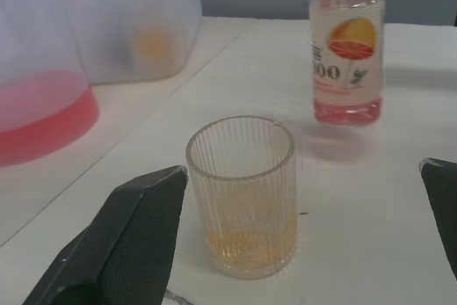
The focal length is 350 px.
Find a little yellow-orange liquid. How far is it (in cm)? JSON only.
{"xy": [251, 243], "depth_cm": 21.8}
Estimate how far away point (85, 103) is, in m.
0.41
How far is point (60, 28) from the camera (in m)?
0.37
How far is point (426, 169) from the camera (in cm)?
9.8
